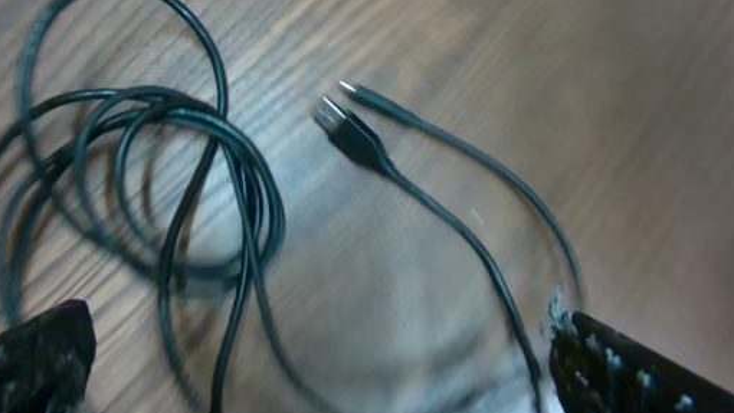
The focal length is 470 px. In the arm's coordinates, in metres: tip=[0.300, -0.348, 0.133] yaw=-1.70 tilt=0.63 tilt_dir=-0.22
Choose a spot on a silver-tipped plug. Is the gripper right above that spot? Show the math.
Silver-tipped plug: at (330, 115)
Going straight down, the gripper lands at: (307, 279)
Offset right in the image ≈ 0.010 m
Offset up in the image ≈ 0.081 m
Image right, in the arm's axes = (cos(yaw), sin(yaw)) = (cos(-1.70), sin(-1.70)) = (-0.129, -0.992)
Image up, in the arm's axes = (-sin(yaw), cos(yaw)) = (0.992, -0.129)
Move = offset right × image right + offset up × image up = 0.010 × (-0.129, -0.992) + 0.081 × (0.992, -0.129) = (0.079, -0.020) m
New position = tip + move = (0.300, -0.348) + (0.079, -0.020) = (0.379, -0.368) m
Distance to move = √(0.079² + (-0.020)²) = 0.081 m
Lined up (within 0.02 m)? 0.081 ≥ 0.02, so no
